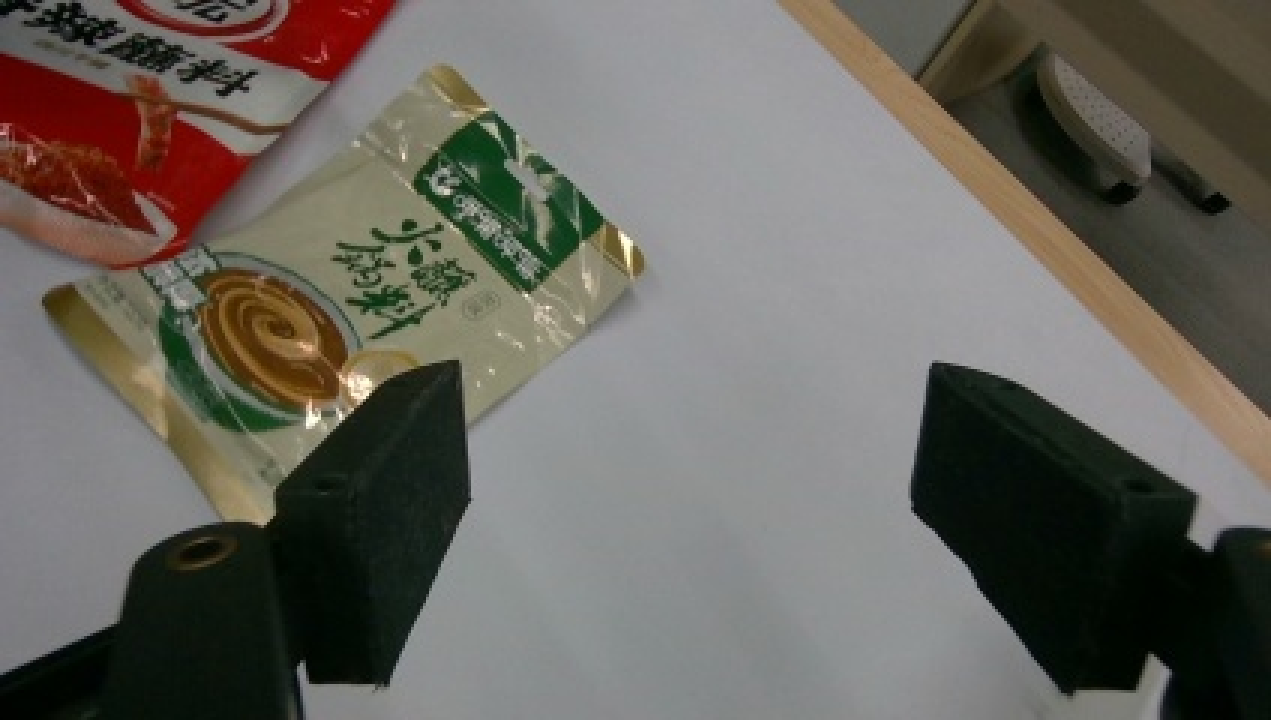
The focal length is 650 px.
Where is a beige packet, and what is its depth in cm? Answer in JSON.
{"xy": [343, 301], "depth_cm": 23.4}
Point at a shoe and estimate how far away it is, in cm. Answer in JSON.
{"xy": [1095, 127], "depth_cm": 153.6}
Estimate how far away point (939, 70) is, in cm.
135.3
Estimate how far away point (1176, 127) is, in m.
1.11
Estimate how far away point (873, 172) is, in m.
0.38
